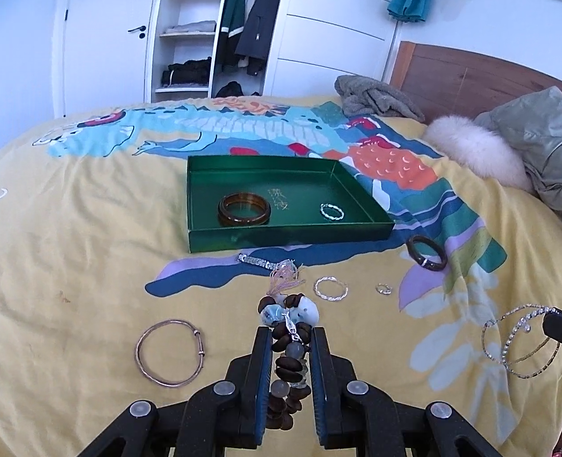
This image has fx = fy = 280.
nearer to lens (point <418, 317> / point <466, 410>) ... Point <466, 410>.
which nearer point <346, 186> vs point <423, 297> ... Point <423, 297>.
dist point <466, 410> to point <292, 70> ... 1731 mm.
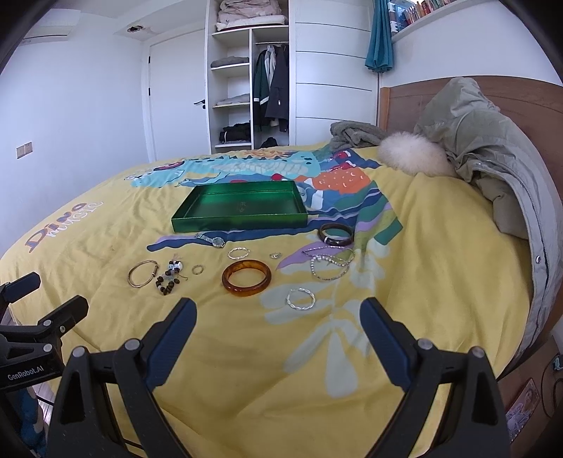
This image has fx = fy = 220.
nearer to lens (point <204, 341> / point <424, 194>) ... Point <204, 341>.
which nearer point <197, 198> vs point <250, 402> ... Point <250, 402>.
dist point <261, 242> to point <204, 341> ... 228 mm.
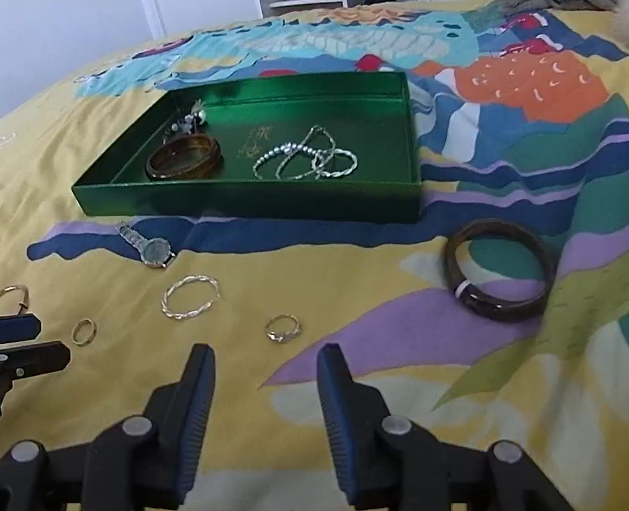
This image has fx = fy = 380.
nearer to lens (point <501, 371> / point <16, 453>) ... Point <16, 453>.
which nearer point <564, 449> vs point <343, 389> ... Point <343, 389>.
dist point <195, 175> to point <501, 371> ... 286 mm.
